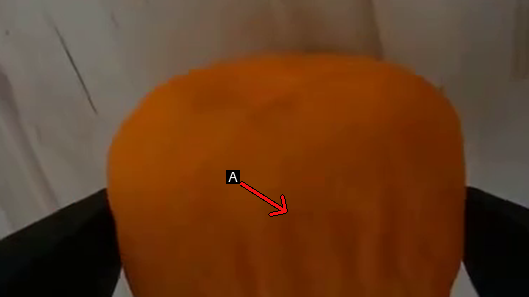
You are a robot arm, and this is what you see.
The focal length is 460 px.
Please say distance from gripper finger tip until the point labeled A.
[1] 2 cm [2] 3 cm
[2]
